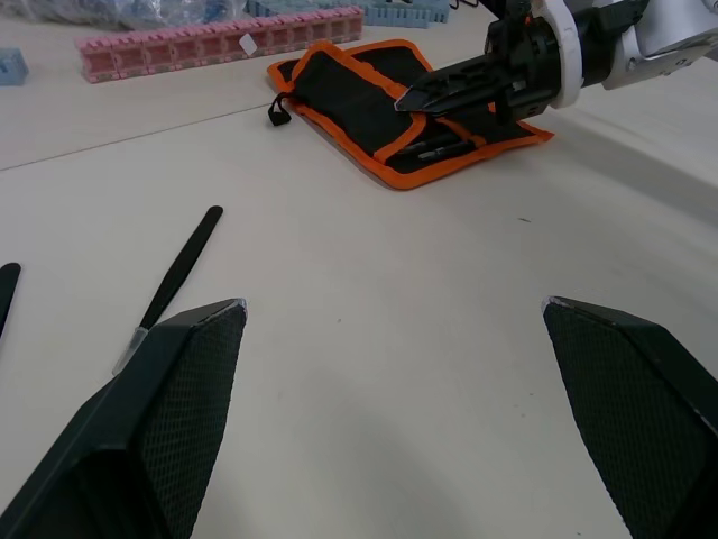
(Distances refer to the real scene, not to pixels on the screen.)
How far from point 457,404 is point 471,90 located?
8.74 inches

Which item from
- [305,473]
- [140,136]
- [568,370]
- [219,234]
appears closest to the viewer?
[568,370]

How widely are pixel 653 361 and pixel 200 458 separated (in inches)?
2.96

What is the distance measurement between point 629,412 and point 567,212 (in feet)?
0.840

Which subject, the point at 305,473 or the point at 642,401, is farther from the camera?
the point at 305,473

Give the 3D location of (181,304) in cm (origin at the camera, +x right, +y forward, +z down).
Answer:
(-8.9, 22.2, 1.9)

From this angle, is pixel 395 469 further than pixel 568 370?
Yes

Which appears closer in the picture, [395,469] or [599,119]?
[395,469]

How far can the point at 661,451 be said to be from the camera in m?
0.065

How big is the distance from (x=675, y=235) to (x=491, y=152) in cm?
13.7

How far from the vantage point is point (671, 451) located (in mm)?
63

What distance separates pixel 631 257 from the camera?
0.270 m

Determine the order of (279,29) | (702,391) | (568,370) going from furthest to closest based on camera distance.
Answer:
1. (279,29)
2. (568,370)
3. (702,391)

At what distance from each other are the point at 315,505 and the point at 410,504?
34mm

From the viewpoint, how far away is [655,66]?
0.286m

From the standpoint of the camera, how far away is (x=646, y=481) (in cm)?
6.8

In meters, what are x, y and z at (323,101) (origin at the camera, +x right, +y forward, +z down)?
(-0.029, 0.362, -0.136)

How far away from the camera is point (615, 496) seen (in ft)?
0.249

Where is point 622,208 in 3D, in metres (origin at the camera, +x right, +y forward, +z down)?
(0.186, 0.309, -0.042)

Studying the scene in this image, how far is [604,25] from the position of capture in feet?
0.893

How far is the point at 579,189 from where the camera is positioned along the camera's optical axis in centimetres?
32.2

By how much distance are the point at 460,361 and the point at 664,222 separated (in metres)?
0.201

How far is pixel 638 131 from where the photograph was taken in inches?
15.66
